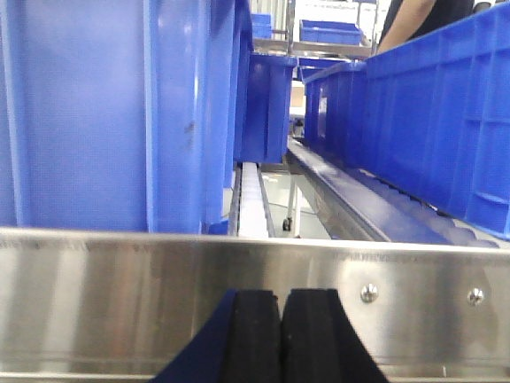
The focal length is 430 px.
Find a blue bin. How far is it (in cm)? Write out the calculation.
Location: (465, 130)
Opposite edges: (464, 19), (464, 219)
Span in pixels = 219 - 19 = 200 px
Actual span ≈ 16.4 cm
Distance = focal length × actual span / span in pixels = 430 × 16.4 / 200 = 35.3 cm
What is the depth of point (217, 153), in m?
0.293
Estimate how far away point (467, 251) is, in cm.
23.9
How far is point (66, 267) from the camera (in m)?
0.218
